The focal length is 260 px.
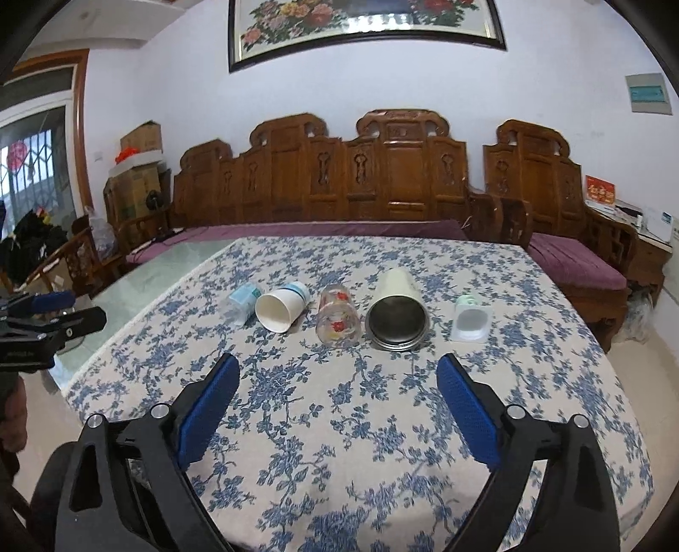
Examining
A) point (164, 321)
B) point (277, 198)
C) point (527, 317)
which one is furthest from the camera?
point (277, 198)

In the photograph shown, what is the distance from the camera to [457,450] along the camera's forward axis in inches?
8.53

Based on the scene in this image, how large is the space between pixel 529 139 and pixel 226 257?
5.355ft

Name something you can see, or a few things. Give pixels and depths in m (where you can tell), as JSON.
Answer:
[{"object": "cream steel-lined tumbler", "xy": [398, 310], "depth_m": 0.380}, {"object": "clear plastic cup", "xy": [242, 302]}, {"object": "white paper cup", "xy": [280, 311], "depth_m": 0.413}, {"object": "small white-green cup", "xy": [470, 319], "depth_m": 0.353}, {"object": "carved wooden bench", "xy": [340, 187], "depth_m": 1.413}]

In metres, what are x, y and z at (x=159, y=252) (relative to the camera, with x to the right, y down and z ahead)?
(-1.049, -0.197, 1.275)

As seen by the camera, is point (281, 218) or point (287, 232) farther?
point (281, 218)

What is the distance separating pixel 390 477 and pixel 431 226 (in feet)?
3.909

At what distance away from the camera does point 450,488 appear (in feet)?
0.589

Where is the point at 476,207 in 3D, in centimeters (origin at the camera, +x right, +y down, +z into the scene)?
(59.8, -33.9, 97.7)

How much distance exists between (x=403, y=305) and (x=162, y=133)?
244.1 cm

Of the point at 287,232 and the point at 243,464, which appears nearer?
the point at 243,464

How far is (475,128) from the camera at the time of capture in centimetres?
111.5

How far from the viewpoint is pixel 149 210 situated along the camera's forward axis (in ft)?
5.081

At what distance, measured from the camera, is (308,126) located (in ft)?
4.459

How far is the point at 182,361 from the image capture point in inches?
14.39

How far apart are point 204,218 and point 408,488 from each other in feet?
6.505

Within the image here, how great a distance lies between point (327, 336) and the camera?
385 millimetres

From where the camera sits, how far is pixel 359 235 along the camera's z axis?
1.191m
